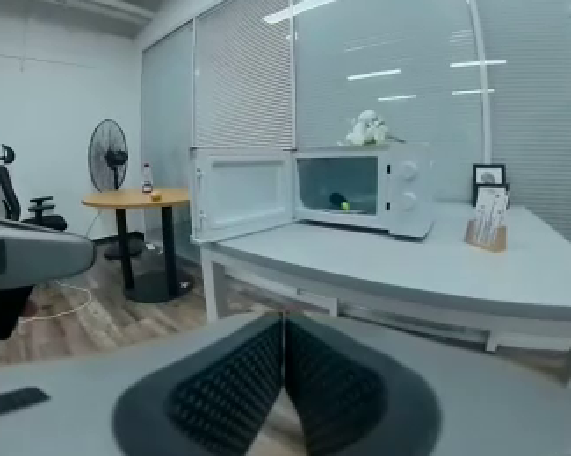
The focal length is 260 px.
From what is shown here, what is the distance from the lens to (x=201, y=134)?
213.1cm

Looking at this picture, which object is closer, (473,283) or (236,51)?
(473,283)

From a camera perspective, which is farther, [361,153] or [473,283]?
[361,153]

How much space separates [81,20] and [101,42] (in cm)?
36.5

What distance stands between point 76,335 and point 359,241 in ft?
5.394

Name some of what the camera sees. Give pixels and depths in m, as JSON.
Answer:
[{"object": "microwave", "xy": [361, 188], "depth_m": 1.022}]

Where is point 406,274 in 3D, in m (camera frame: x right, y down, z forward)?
(0.227, 0.092, 0.480)

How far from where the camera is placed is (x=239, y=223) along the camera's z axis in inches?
29.08

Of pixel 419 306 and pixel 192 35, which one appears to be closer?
pixel 419 306

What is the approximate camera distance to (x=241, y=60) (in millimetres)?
1724

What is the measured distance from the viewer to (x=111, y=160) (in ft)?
7.601

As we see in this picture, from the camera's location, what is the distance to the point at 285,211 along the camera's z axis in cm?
86.5

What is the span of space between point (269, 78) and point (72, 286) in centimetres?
224.2

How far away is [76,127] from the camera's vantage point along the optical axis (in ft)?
7.422

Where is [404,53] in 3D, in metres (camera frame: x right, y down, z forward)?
(0.632, -0.886, 1.120)

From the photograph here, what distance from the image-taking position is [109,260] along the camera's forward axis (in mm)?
2419

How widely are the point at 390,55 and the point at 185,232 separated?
221.9cm

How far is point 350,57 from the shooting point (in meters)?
1.285
